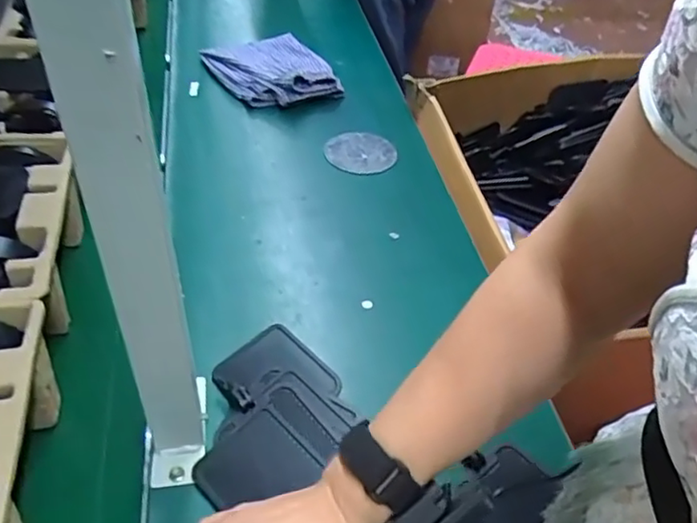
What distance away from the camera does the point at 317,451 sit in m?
0.496

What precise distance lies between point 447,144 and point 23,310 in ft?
2.111

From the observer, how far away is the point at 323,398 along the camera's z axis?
0.533 metres

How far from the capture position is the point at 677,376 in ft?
0.692

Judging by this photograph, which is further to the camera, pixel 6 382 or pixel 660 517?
pixel 6 382

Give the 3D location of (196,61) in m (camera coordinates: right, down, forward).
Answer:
(-0.242, -0.318, 1.011)

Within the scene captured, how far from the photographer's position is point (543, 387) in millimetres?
361

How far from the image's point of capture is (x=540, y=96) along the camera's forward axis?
99.9 centimetres

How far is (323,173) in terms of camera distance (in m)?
0.800

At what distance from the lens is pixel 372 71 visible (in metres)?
1.041

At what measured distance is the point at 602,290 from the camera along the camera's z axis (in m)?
0.327

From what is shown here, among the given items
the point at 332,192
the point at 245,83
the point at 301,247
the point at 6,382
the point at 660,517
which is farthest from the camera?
the point at 245,83

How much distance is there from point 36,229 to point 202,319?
0.528 ft

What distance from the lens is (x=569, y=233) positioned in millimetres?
328

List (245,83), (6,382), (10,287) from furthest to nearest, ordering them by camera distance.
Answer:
(245,83)
(10,287)
(6,382)

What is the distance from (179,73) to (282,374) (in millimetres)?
601

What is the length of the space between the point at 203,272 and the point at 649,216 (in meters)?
0.458

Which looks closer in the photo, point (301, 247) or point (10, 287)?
point (10, 287)

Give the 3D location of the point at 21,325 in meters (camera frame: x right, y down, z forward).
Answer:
(-0.250, 0.049, 0.493)

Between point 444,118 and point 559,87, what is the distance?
227mm

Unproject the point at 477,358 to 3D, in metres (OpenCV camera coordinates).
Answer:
(0.074, 0.056, 0.356)

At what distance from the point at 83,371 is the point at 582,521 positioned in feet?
1.513

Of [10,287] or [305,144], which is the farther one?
[305,144]
